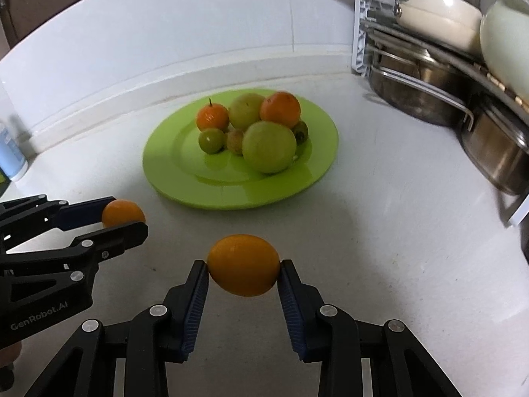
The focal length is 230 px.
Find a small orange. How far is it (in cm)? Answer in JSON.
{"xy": [242, 263], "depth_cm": 10.6}
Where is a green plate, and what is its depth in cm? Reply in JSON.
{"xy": [196, 179], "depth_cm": 22.4}
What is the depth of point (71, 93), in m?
0.322
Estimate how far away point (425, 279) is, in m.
0.139
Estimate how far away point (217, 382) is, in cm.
11.8
